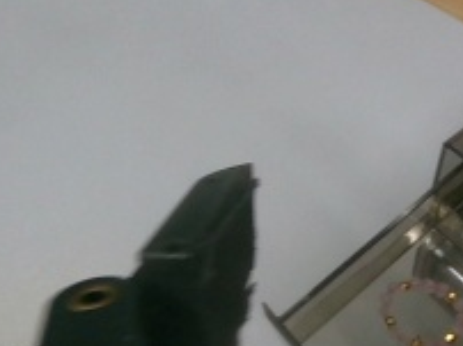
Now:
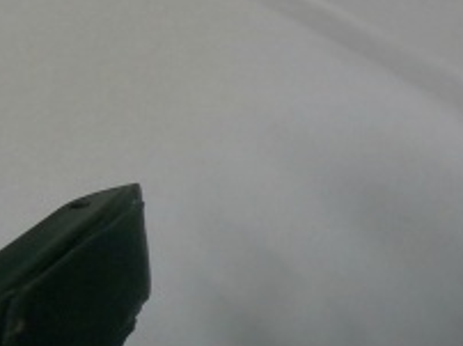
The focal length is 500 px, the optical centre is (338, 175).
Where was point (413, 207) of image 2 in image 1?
out of view
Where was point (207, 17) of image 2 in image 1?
out of view
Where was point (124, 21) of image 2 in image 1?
out of view
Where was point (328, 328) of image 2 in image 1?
out of view
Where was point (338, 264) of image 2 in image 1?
out of view
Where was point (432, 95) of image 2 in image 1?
out of view
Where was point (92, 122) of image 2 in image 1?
out of view
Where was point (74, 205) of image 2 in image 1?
on the gripper
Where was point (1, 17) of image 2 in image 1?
out of view
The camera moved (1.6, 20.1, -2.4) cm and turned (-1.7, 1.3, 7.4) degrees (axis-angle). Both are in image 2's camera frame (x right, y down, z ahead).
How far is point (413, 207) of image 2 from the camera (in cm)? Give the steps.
In image 1: out of view, so can't triangulate
Depth ≈ 15.0 cm
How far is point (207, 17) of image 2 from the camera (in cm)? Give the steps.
In image 1: out of view, so can't triangulate
Depth ≈ 21.0 cm
